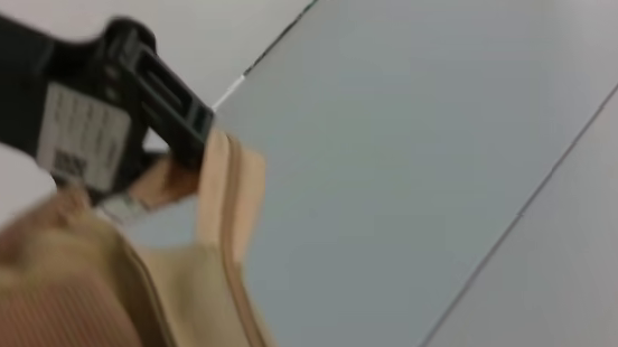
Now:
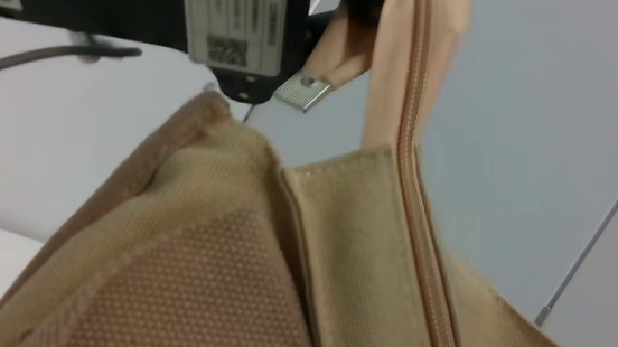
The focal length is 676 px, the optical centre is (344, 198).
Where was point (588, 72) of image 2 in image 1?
[407, 235]
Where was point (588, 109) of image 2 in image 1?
[404, 265]
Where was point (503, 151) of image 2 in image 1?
[331, 291]
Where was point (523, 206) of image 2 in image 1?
[341, 342]
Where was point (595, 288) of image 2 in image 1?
out of view
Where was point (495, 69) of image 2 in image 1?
[334, 220]
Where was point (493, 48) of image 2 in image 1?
[335, 202]
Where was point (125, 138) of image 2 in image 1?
out of view
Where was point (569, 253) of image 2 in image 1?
out of view
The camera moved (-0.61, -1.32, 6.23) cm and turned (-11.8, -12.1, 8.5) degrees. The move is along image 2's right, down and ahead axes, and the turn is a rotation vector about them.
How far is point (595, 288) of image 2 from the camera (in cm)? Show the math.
Match in image 1: out of view, so can't triangulate
Depth ≈ 46.9 cm
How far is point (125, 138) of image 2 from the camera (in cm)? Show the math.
Match in image 1: out of view, so can't triangulate
Depth ≈ 68.7 cm
